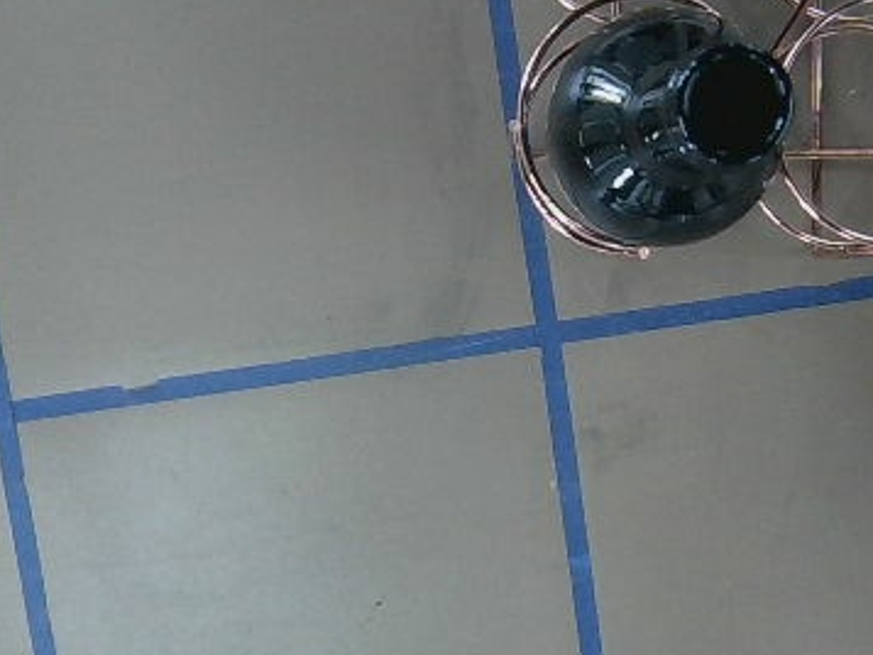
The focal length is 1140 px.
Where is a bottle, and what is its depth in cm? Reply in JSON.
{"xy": [649, 145], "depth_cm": 31.6}
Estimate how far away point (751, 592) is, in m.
0.517
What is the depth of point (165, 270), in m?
0.503
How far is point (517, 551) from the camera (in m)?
0.515
